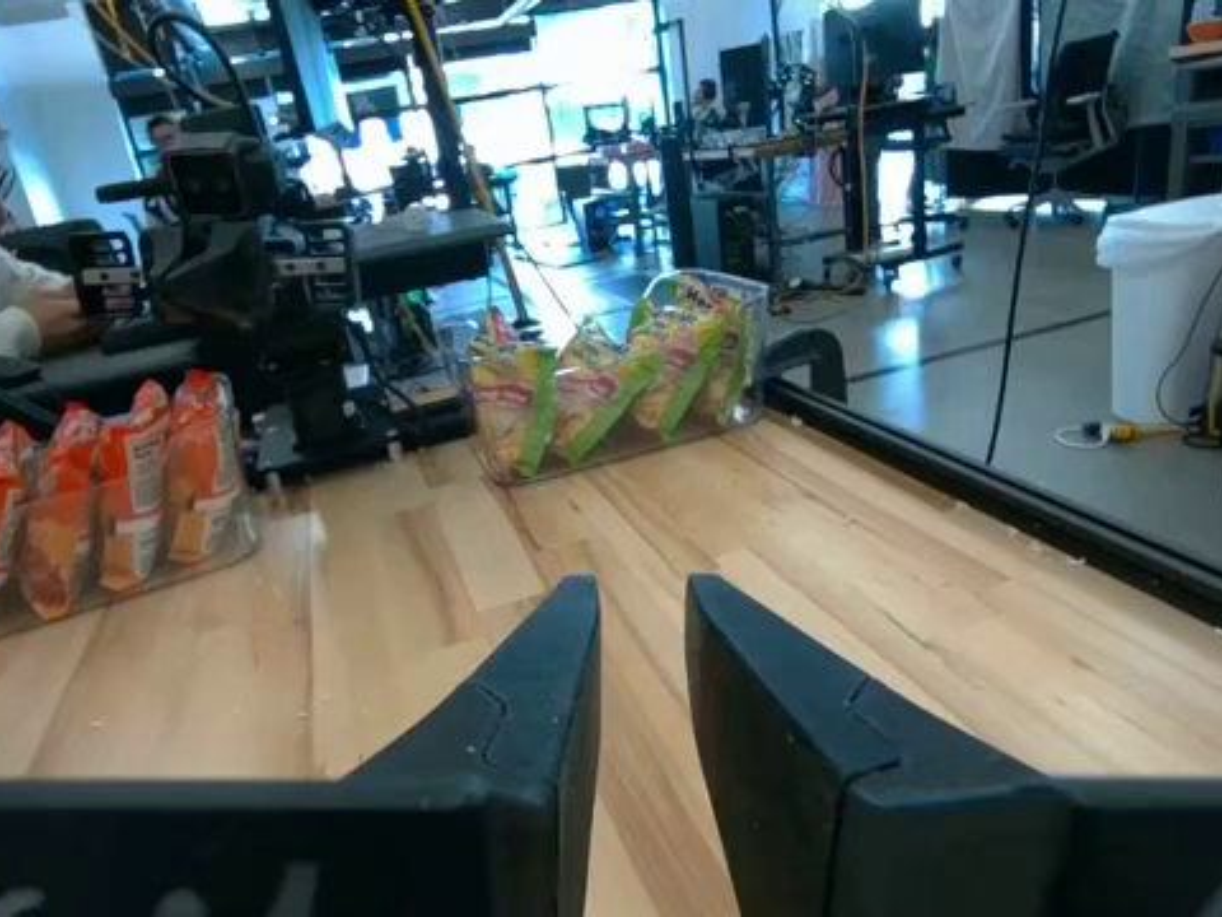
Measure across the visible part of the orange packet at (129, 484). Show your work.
Real size ~ 14.3 cm
Edge pixels: (123, 590), (136, 394)
Size in the image = sqrt((136 - 123)**2 + (590 - 394)**2) = 196 px
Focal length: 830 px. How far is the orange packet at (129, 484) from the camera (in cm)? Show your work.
Distance = focal length * real size / size in the image = 830 * 14.3 / 196 = 60.6 cm
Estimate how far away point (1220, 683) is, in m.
0.330
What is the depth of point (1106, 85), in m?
4.207
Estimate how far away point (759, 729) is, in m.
0.076
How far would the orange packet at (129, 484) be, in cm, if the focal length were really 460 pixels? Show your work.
Distance = focal length * real size / size in the image = 460 * 14.3 / 196 = 33.6 cm
